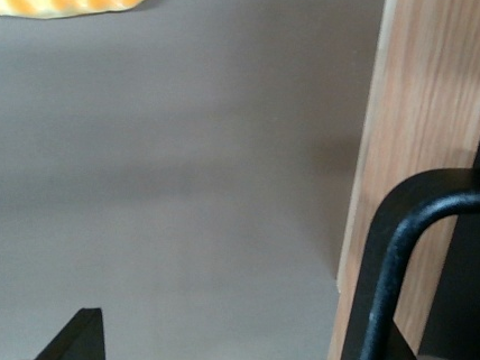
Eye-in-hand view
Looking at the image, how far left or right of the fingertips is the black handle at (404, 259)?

52 millimeters right, roughly.

